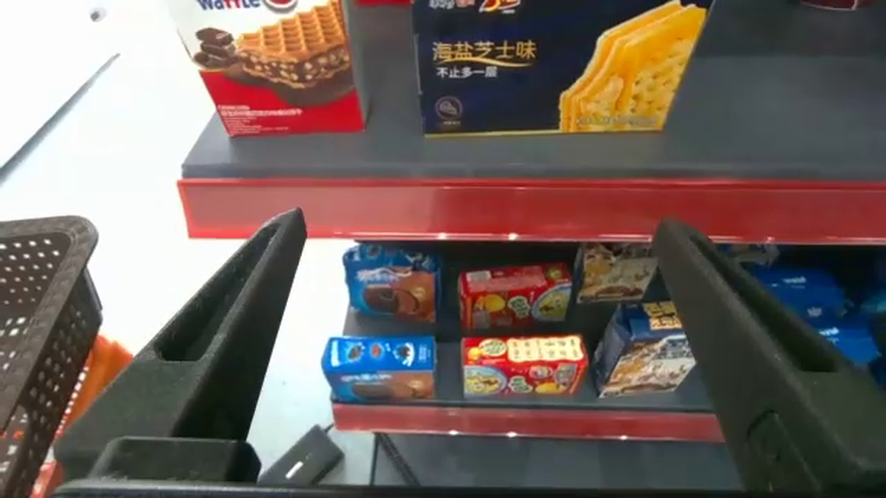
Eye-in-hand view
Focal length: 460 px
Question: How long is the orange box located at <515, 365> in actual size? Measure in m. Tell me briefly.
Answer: A ruler laid along the orange box located at <515, 365> would read about 0.147 m.

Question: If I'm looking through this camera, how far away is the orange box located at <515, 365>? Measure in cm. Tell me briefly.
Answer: Measured from the camera, the orange box located at <515, 365> is 55.5 cm away.

